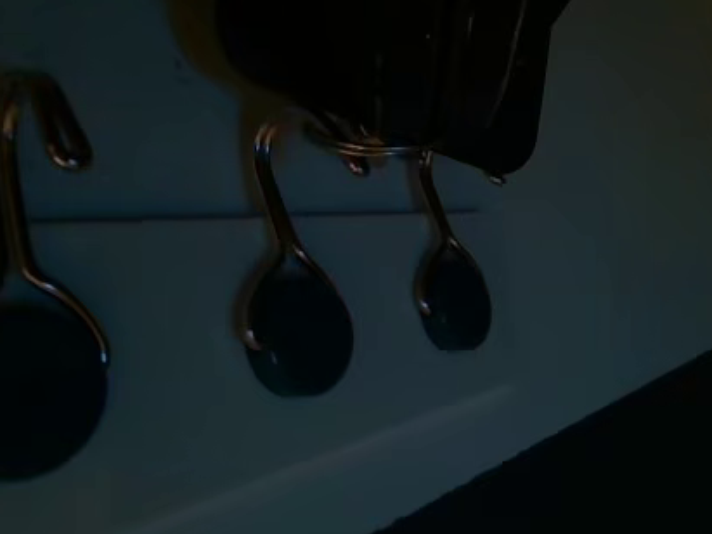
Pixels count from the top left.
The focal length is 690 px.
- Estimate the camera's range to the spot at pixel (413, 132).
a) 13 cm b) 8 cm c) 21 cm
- b
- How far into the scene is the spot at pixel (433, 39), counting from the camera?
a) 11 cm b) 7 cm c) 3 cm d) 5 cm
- b
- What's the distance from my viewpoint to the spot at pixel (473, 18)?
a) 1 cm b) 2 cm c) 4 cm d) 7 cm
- d
